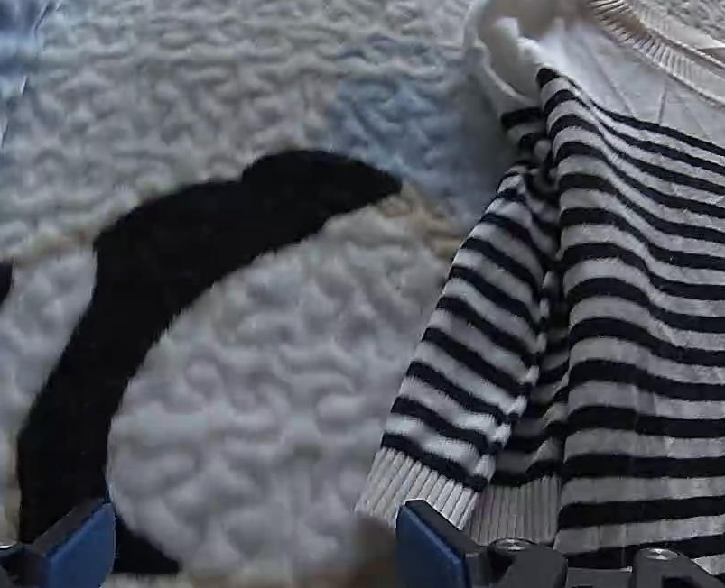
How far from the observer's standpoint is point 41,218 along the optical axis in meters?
0.207

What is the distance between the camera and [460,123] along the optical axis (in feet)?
0.855

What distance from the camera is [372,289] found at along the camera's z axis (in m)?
0.215

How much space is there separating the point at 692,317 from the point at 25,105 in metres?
0.271

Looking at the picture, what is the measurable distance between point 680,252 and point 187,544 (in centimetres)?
21.6

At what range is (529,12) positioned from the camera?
0.302 metres

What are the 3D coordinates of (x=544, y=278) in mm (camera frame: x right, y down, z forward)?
(64, -6, 229)

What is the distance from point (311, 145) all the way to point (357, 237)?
1.73 inches

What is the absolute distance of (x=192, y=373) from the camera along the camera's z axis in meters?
0.193

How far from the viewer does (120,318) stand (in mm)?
196

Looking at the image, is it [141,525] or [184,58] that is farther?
[184,58]

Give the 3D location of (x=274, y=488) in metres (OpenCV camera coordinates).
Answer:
(-0.025, 0.056, 0.186)

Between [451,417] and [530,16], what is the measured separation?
20.7 cm

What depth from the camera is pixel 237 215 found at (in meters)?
0.220

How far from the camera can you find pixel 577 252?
22.8cm

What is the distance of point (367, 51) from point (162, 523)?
20.2 cm

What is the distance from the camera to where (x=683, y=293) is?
24.5 centimetres

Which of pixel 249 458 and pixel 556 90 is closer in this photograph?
pixel 249 458

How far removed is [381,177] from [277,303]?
64 millimetres

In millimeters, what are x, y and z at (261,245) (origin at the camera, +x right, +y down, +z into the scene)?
(-32, -16, 216)
